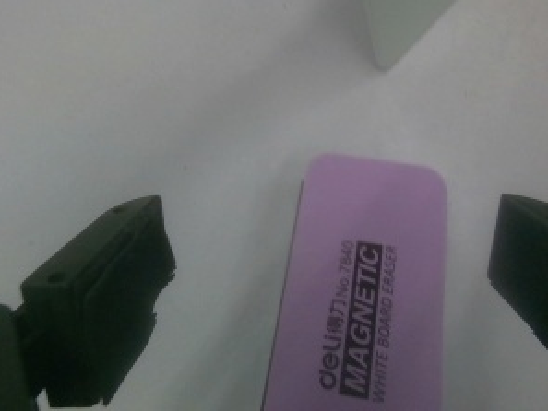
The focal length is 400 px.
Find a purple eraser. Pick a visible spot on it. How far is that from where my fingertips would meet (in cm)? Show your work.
Where the fingertips would meet: pixel (324, 216), depth ≈ 11.4 cm
Purple eraser: pixel (357, 360), depth ≈ 11.7 cm
Forward = object depth − fingertip depth = 11.7 − 11.4 = 0.3 cm
Right of the fingertips ≈ 1.0 cm
Down from the fingertips ≈ 4.2 cm
Distance = √(forward² + right² + down²) = √(0.3² + 1.0² + 4.2²) = 4.3 cm
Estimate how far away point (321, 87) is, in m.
0.198
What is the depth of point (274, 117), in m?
0.193
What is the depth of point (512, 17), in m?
0.212
